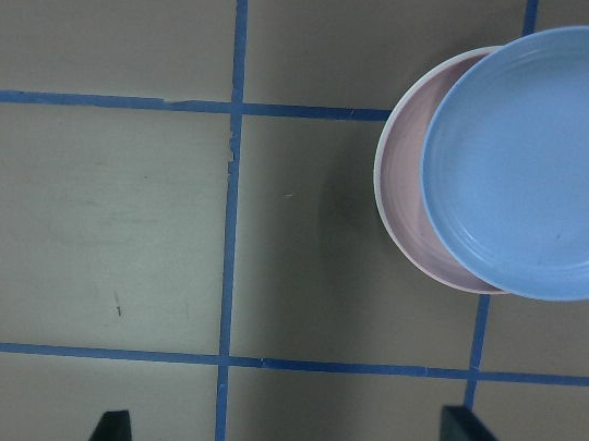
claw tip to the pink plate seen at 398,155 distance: 33.0 centimetres.
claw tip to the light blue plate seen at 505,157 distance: 37.3 centimetres.
